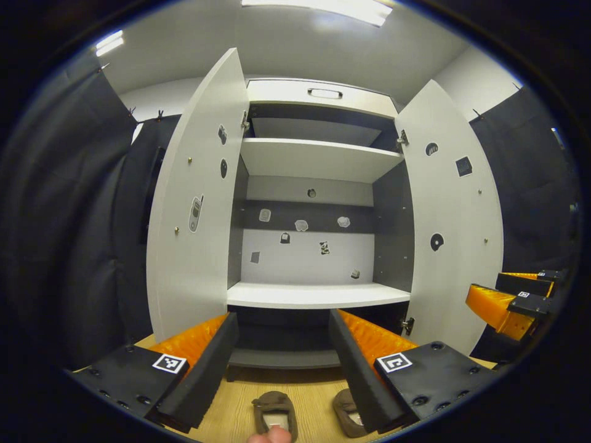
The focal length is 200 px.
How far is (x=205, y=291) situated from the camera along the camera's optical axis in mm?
296

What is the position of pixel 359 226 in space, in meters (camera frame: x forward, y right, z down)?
(0.766, 0.261, 0.023)

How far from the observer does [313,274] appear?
2.385 ft

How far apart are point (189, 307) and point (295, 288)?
1.420 ft

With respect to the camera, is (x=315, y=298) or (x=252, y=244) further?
(x=252, y=244)

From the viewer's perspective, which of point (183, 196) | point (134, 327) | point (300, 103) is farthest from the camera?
point (134, 327)

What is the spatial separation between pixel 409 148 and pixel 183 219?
0.60 meters

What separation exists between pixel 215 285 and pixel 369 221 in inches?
25.40

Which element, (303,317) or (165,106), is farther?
(165,106)

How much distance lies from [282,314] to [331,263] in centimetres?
28.4

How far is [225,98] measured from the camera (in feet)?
1.02

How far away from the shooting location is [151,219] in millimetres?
170

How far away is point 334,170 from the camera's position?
27.90 inches

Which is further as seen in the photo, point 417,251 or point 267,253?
point 267,253

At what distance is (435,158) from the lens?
0.37 metres

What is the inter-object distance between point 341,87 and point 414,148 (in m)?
0.39

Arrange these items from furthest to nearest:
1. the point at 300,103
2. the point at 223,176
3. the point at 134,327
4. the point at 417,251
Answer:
1. the point at 134,327
2. the point at 300,103
3. the point at 417,251
4. the point at 223,176

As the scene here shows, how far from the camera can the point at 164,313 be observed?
16.2 cm

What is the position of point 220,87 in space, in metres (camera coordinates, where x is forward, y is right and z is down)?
(0.272, -0.137, -0.292)

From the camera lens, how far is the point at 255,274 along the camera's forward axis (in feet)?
2.34

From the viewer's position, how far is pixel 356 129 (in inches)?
26.15

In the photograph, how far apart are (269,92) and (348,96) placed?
0.28 m

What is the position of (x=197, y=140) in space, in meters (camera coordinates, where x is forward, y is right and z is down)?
(0.238, -0.140, -0.135)
